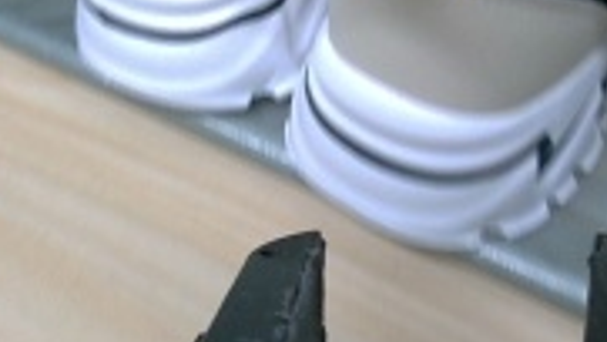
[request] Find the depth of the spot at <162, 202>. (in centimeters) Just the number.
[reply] 22.3
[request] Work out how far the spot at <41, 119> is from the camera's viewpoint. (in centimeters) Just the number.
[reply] 24.8
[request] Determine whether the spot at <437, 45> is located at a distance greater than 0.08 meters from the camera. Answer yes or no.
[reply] Yes.
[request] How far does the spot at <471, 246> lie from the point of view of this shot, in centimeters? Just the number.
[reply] 19.2
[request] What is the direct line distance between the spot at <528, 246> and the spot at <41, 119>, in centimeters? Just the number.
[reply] 15.9
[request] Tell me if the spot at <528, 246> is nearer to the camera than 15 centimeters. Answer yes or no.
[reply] No.
